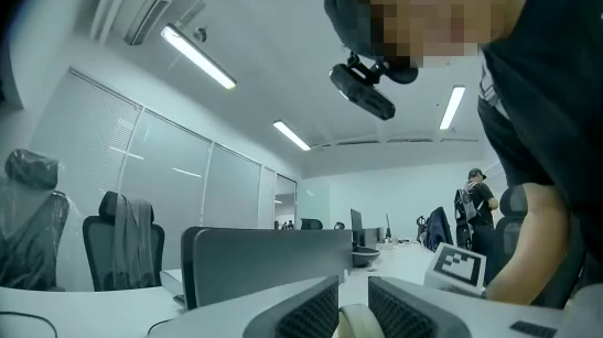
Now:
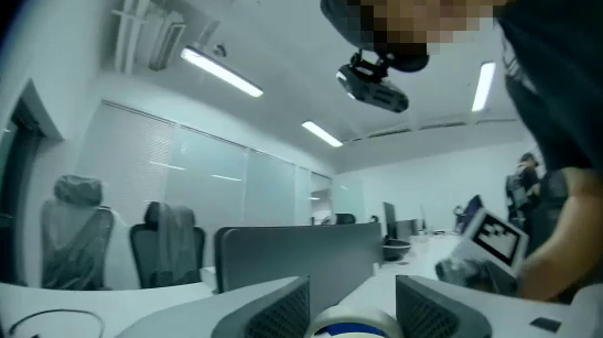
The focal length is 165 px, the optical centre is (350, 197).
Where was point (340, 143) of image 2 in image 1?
[308, 147]
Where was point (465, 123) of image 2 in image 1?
[431, 140]
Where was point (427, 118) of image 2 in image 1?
[395, 132]
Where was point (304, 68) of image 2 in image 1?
[283, 67]
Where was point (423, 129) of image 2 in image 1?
[391, 142]
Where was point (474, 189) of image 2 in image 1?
[436, 201]
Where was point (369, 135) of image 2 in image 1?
[338, 143]
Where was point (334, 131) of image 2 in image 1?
[304, 135]
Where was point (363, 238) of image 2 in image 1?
[334, 244]
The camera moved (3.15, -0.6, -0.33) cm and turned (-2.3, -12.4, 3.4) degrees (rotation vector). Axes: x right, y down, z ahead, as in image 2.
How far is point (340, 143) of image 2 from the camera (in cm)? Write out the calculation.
Match in image 1: (308, 147)
Lens distortion: small
Corrected for the turn = (308, 147) rotated by (2.3, 12.4, -3.4) degrees = (341, 143)
Disparity in x = 341 - 340 = 1 px, too small to triangulate
Depth: about 365.3 cm
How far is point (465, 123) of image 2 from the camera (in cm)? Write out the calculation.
Match in image 1: (431, 140)
Lens distortion: too large to triangulate
Depth: about 352.2 cm
